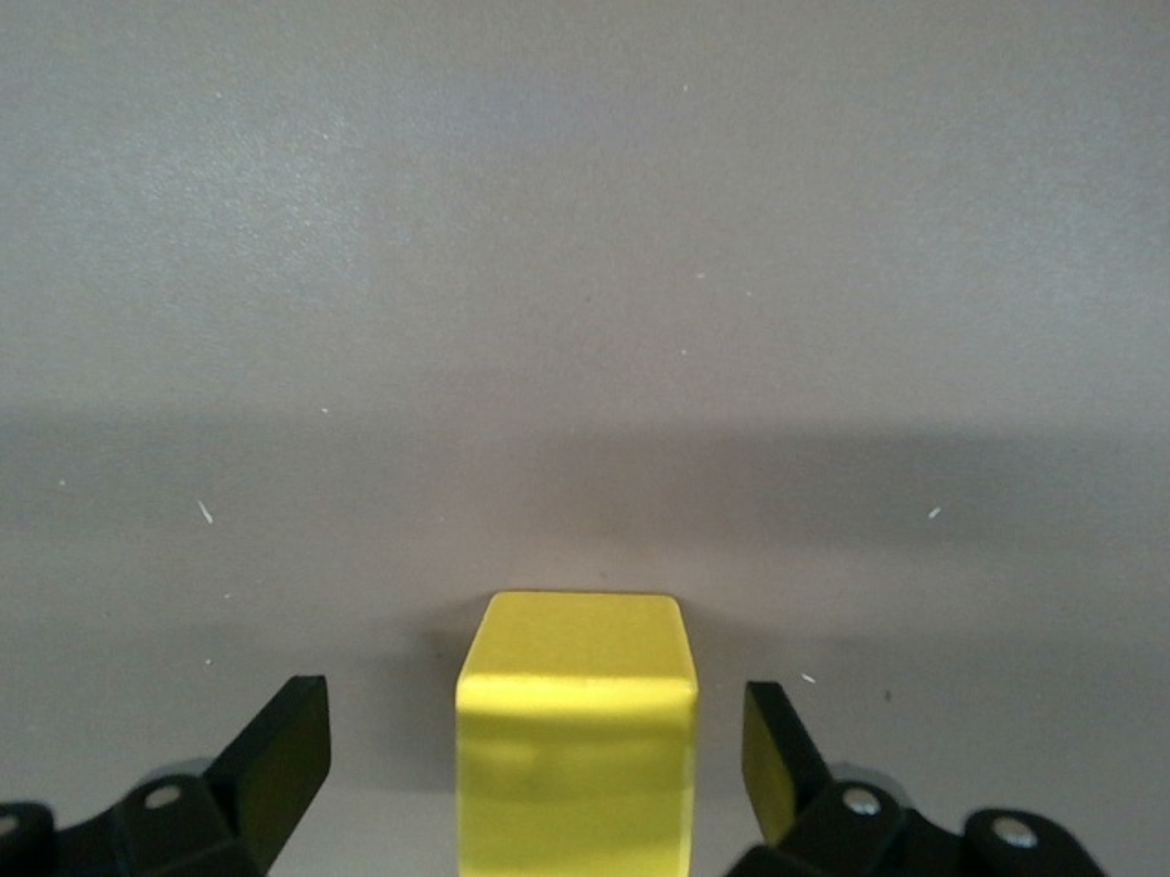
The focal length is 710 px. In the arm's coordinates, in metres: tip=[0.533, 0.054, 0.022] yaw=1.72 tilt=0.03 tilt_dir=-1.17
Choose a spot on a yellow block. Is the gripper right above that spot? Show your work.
Yellow block: pixel (578, 686)
Going straight down, the gripper lands at: (542, 698)
Error right in the image: about 0.010 m
Error up in the image: about 0.012 m
Image right, in the arm's axes = (cos(yaw), sin(yaw)) = (cos(1.72), sin(1.72)) = (-0.149, 0.989)
Image up, in the arm's axes = (-sin(yaw), cos(yaw)) = (-0.989, -0.149)
Move = error right * image right + error up * image up = 0.010 * (-0.149, 0.989) + 0.012 * (-0.989, -0.149) = (-0.013, 0.008) m
New position = tip + move = (0.533, 0.054) + (-0.013, 0.008) = (0.520, 0.062) m
Length of the move = sqrt((-0.013)^2 + 0.008^2) = 0.015 m
Lined up (within 0.02 m)? 0.015 < 0.02, so yes
